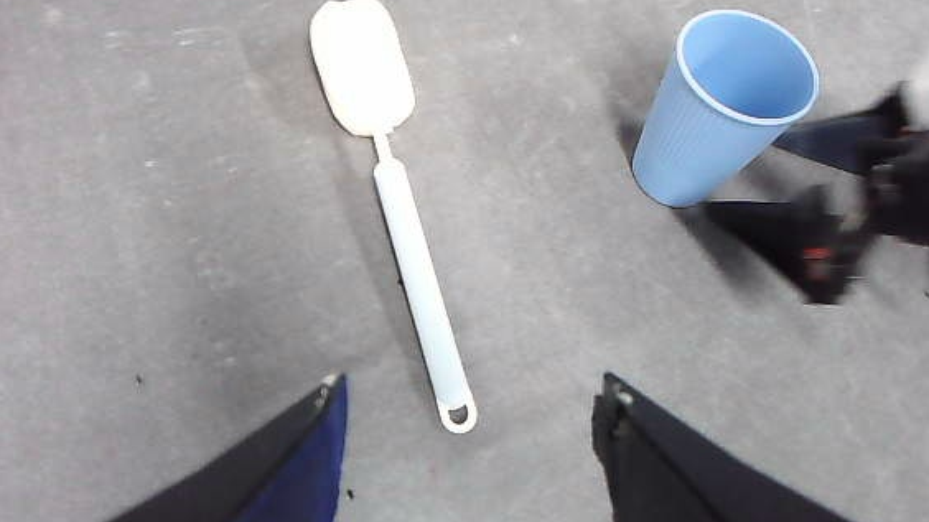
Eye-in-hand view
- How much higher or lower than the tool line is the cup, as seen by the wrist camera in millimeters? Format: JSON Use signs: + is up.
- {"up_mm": 9}
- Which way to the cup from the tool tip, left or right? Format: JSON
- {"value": "right"}
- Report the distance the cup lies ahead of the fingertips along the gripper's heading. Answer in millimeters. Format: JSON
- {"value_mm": 350}
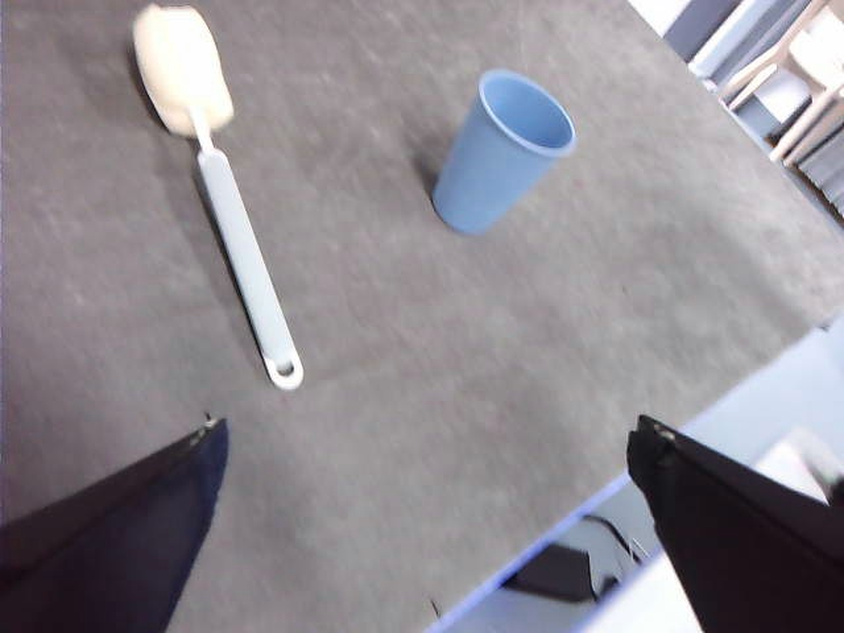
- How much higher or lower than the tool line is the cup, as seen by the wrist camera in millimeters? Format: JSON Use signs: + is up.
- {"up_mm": 12}
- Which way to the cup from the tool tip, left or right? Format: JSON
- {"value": "right"}
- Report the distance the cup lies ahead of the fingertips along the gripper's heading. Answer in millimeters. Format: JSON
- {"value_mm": 351}
